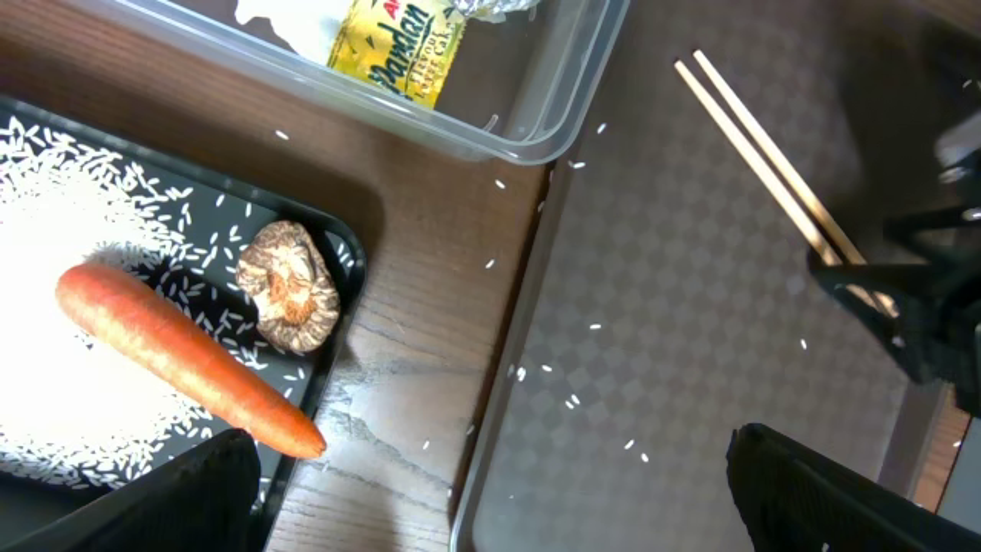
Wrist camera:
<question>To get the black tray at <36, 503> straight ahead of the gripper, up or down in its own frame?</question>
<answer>Down</answer>
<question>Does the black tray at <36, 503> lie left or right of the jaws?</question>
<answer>Left</answer>
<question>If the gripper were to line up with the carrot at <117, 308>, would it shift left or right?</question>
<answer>Left</answer>
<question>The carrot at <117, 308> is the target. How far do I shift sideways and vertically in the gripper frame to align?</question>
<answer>Left: 16 centimetres; down: 3 centimetres</answer>
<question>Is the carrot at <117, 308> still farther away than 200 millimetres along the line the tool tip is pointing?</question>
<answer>No</answer>
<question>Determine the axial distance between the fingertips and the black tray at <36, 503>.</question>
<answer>Roughly 9 centimetres</answer>
